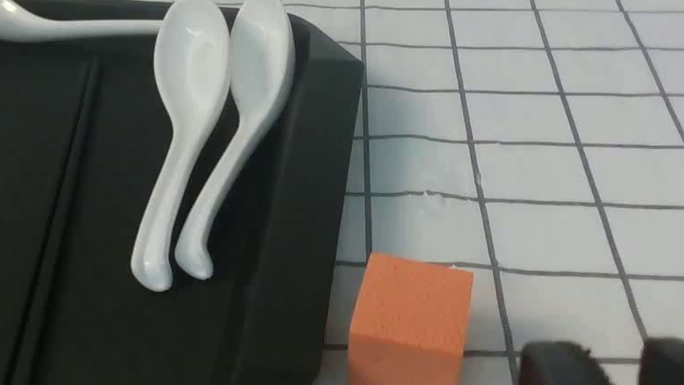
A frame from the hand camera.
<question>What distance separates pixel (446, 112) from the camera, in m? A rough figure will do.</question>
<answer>~0.39m</answer>
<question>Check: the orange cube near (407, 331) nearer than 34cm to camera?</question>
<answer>yes</answer>
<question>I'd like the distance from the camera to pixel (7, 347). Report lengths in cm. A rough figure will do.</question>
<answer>~27cm</answer>
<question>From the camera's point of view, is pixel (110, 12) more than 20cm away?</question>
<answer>yes</answer>
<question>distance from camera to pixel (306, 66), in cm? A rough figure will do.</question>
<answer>~35cm</answer>
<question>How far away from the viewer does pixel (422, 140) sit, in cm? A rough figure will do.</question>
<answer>~37cm</answer>
